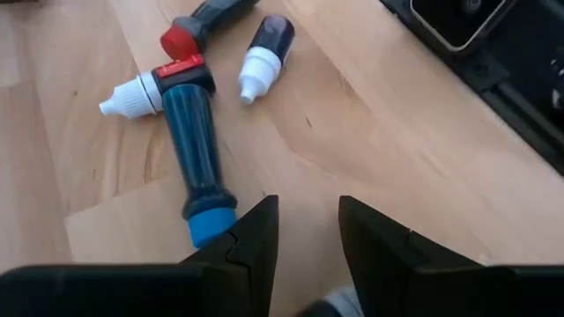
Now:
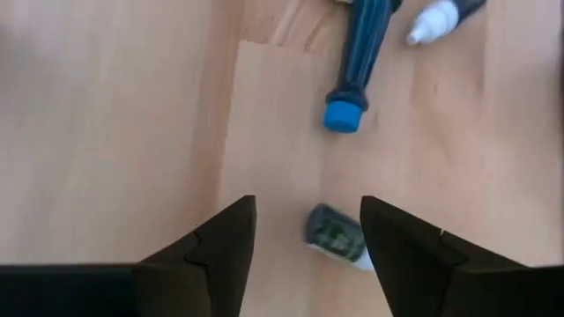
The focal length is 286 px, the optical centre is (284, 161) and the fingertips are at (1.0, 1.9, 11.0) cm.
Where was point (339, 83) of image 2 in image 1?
[189, 192]
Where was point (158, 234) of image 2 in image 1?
out of view
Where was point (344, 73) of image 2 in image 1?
[188, 181]
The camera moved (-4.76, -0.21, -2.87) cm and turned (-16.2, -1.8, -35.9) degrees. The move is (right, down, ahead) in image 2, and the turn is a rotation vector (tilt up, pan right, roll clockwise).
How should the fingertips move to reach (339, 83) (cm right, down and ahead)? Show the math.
In image 1: (189, 192)
Lens distortion: small
With the camera's turn undone = (189, 192) rotated by (16.2, 1.8, 35.9) degrees = (220, 55)
Shift in x = 220 − 339 = -119 px
Pixels from centre = 220 − 284 = -64 px
Depth = (focal length × move right − pixels from centre × move ahead) ÷ shift = (286 × (-4.76) − (-64) × (-2.87)) ÷ (-119) = (-1361.36 − 183.68) ÷ (-119) = -1545.04 ÷ (-119) = 13.0 cm
Right of the camera = (x − centre x) × depth ÷ focal length = (339 − 284) × 13.0 ÷ 286 = 2.5 cm
Down from the camera = (y − centre y) × depth ÷ focal length = (83 − 161) × 13.0 ÷ 286 = -3.5 cm
From the fingertips = (right, down, depth) − fingertips = (2.5, -3.5, 13.0) − (1.0, 1.9, 11.0) = (1.5, -5.4, 2.0) cm
If I closed now, would that point be between the fingertips? no
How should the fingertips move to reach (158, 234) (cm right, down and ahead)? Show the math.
In image 1: out of view, so can't triangulate
Estimated depth ≈ 11.9 cm
Right of the camera = (x − centre x) × depth ÷ focal length = (158 − 284) × 11.9 ÷ 286 = -5.2 cm
Down from the camera = (y − centre y) × depth ÷ focal length = (234 − 161) × 11.9 ÷ 286 = 3.0 cm
From the fingertips = (right, down, depth) − fingertips = (-5.2, 3.0, 11.9) − (1.0, 1.9, 11.0) = (-6.2, 1.1, 0.9) cm
If I closed now, would that point be between the fingertips? no
